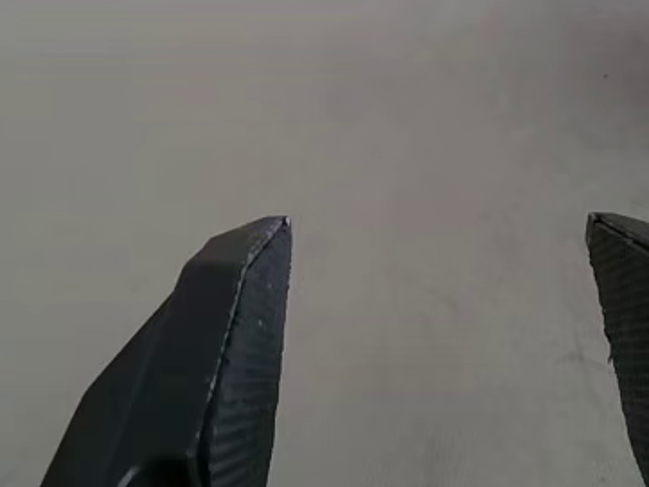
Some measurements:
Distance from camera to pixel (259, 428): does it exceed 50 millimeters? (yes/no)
Yes
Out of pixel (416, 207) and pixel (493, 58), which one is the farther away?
pixel (493, 58)
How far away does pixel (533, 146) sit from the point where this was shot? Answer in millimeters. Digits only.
187
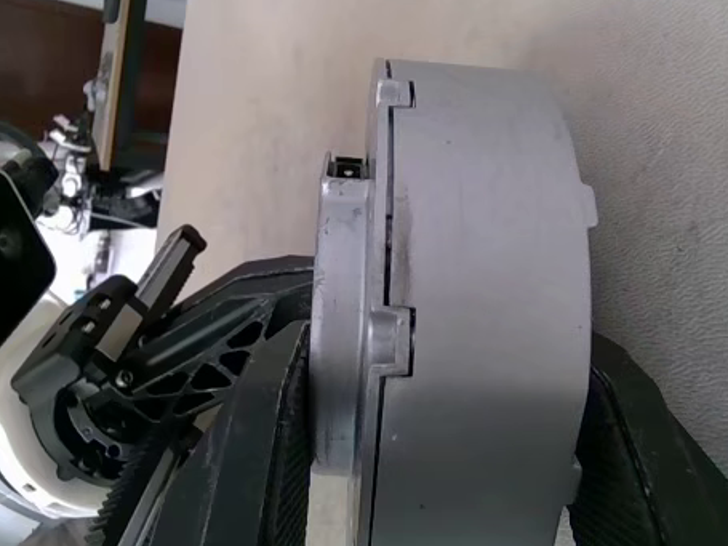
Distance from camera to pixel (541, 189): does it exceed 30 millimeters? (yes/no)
Yes
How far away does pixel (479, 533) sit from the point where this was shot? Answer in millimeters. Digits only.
78
